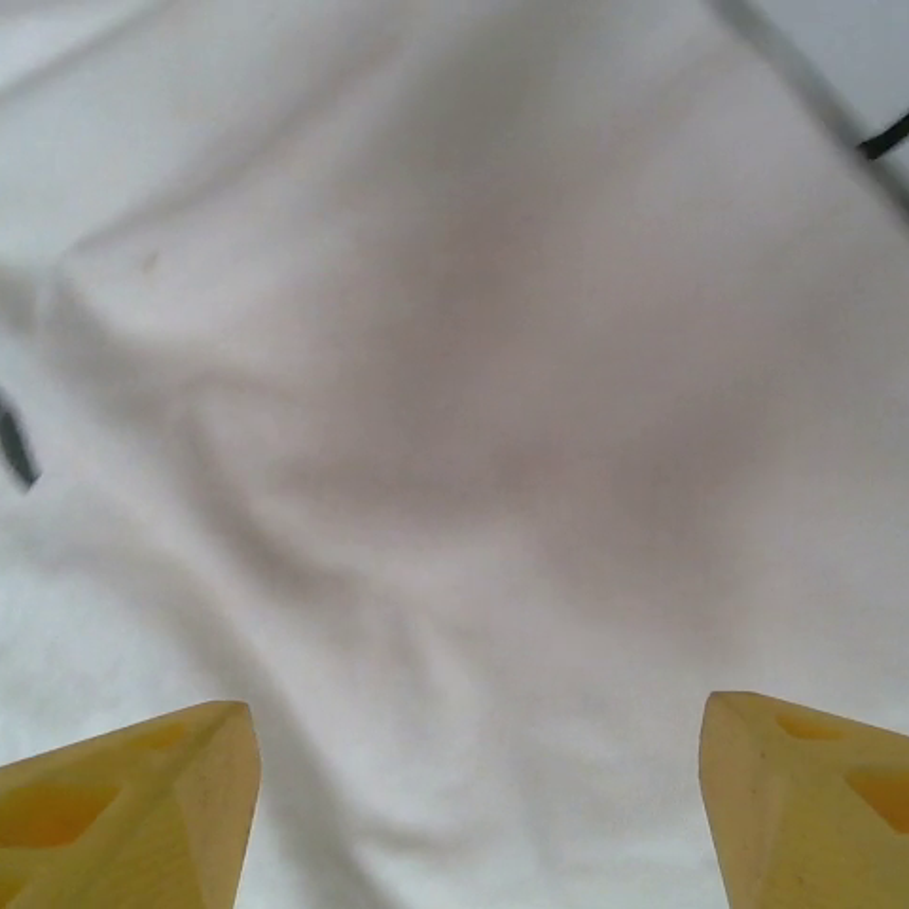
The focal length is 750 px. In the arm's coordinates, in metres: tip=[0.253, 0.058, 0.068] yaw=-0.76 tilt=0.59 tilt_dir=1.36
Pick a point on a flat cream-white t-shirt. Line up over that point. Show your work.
Flat cream-white t-shirt: at (481, 476)
Spot straight below the gripper: (574, 642)
Offset right in the image: about -0.019 m
Offset up in the image: about 0.033 m
Image right, in the arm's axes = (cos(yaw), sin(yaw)) = (cos(-0.76), sin(-0.76)) = (0.725, -0.689)
Image up, in the arm's axes = (-sin(yaw), cos(yaw)) = (0.689, 0.725)
Move = offset right * image right + offset up * image up = -0.019 * (0.725, -0.689) + 0.033 * (0.689, 0.725) = (0.009, 0.037) m
Target = tip + move = (0.253, 0.058) + (0.009, 0.037) = (0.262, 0.095) m
Length of the move = sqrt(0.009^2 + 0.037^2) = 0.038 m
Lined up already (within 0.02 m)? 0.038 >= 0.02, so no
